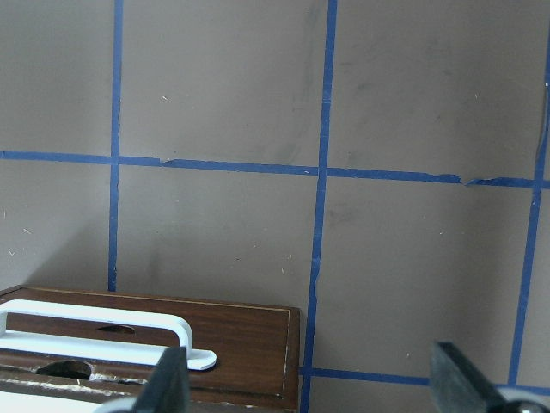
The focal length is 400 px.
Q: What's the depth of the surface at [111, 104] in this frame?
A: 461 millimetres.
Q: Depth reading at the surface at [506, 209]?
A: 440 millimetres.
Q: 700 millimetres — is the surface at [537, 302] closer than that to the camera? (Y/N)
A: Y.
Q: Compute the depth of the surface at [59, 47] in camera coordinates.
A: 459 millimetres.
Q: Can you measure the surface at [537, 302] to the surface at [59, 47]?
A: 617 millimetres.
Q: Q: distance between the surface at [506, 209] and the surface at [510, 52]?
A: 169 millimetres.
Q: How far is the surface at [302, 18] from where the picture was taken?
A: 436 millimetres.
